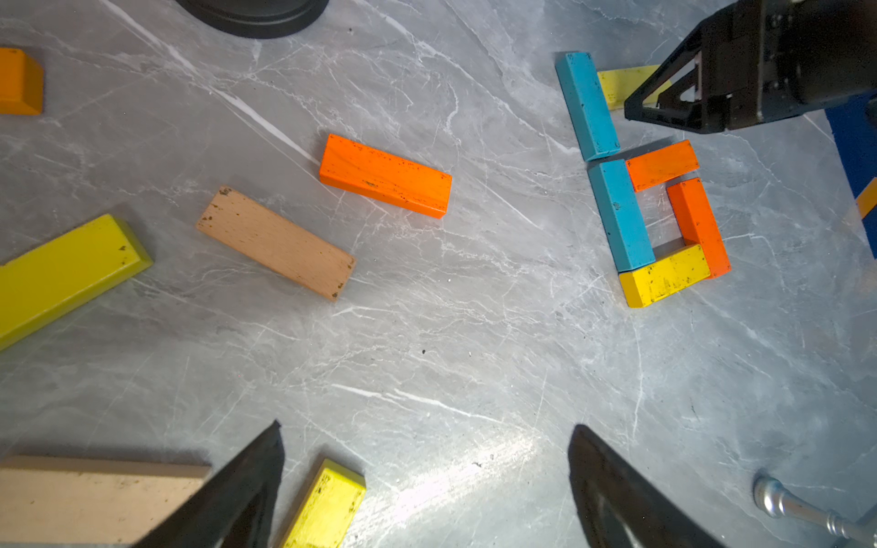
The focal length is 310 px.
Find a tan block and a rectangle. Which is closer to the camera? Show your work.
Tan block: at (275, 242), depth ≈ 18.4 cm
Rectangle: at (621, 213), depth ≈ 26.2 cm
Comparison: 18.4 < 26.2
Closer: tan block
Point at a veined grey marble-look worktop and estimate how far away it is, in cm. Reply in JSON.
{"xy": [474, 355], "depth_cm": 22.2}
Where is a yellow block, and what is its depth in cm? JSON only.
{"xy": [66, 271], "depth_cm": 15.7}
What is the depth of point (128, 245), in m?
0.17
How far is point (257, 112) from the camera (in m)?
0.20
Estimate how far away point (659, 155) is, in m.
0.28
